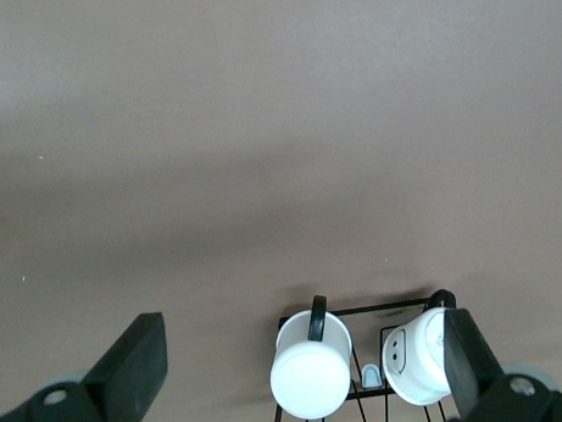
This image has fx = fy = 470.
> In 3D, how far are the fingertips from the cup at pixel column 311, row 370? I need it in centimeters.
38.5 centimetres
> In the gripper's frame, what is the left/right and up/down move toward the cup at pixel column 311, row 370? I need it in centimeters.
left 1.4 centimetres, then down 21.8 centimetres
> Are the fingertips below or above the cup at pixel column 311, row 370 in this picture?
above
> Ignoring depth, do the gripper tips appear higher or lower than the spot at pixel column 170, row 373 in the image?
higher
